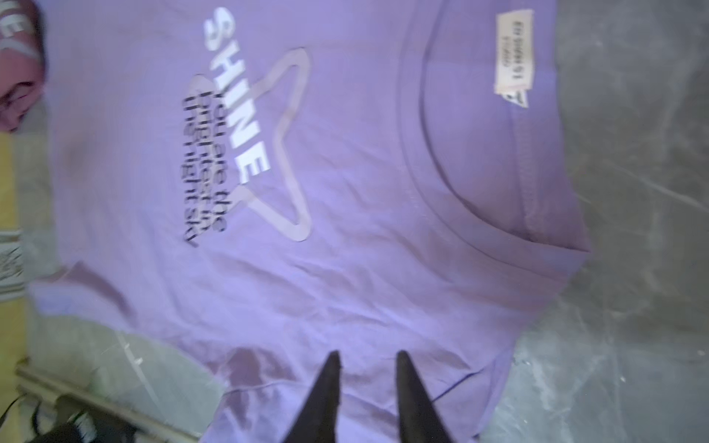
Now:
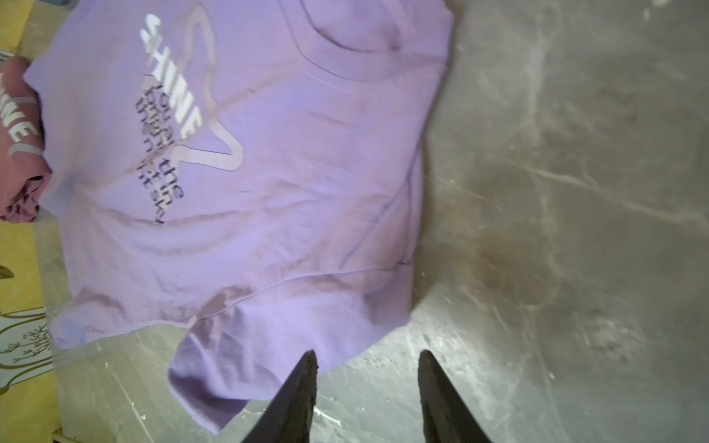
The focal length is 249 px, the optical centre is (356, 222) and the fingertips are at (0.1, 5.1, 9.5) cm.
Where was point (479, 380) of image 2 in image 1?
[544, 373]
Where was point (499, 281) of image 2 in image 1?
[587, 286]
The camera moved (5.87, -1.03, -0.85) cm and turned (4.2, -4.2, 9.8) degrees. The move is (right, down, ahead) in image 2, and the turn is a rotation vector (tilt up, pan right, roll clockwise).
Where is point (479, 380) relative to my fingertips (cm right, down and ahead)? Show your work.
In image 1: (544, 373)
Lens distortion: small
With the camera's turn undone = (544, 373) rotated by (-4.2, 4.2, -9.8) degrees = (612, 370)
Shift in x = 612 − 479 = 133 px
Pixels from centre = 612 − 356 = 256 px
Depth = (focal length × move right − pixels from centre × move ahead) / shift = (249 × 5.87 − 256 × (-0.85)) / 133 = (1461.63 − (-217.6)) / 133 = 1679.23 / 133 = 12.6 cm
Right of the camera ≈ 6.2 cm
Down from the camera ≈ 7.5 cm
From the fingertips = (right, down, depth) − fingertips = (6.2, 7.5, 12.6) − (0.1, 5.1, 9.5) = (6.1, 2.4, 3.1) cm
Between the fingers? no
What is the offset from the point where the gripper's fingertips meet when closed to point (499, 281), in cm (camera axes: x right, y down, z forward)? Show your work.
In image 1: (587, 286)
Lens distortion: small
With the camera's turn undone = (587, 286) rotated by (-4.2, 4.2, -9.8) degrees = (638, 265)
Shift in x = 638 − 499 = 139 px
Pixels from centre = 638 − 356 = 282 px
Depth = (focal length × move right − pixels from centre × move ahead) / shift = (249 × 5.87 − 282 × (-0.85)) / 139 = (1461.63 − (-239.7)) / 139 = 1701.33 / 139 = 12.2 cm
Right of the camera ≈ 7.0 cm
Down from the camera ≈ 2.7 cm
From the fingertips = (right, down, depth) − fingertips = (7.0, 2.7, 12.2) − (0.1, 5.1, 9.5) = (6.9, -2.4, 2.7) cm
Between the fingers? no
